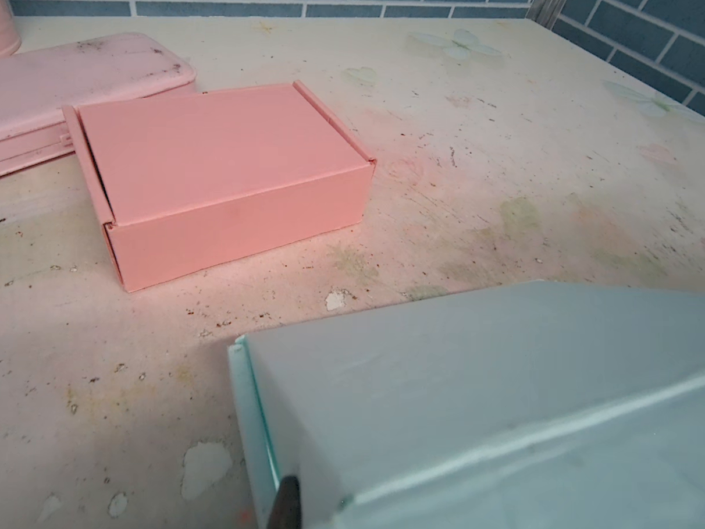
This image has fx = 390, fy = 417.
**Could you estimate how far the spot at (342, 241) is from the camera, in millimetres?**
249 mm

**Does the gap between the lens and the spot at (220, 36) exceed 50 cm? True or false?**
false

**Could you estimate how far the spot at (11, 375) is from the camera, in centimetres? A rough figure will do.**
15 cm

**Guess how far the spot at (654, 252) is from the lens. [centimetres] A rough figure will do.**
32 cm

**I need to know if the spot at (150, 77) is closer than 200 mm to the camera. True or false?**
false

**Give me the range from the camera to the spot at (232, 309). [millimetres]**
198 mm

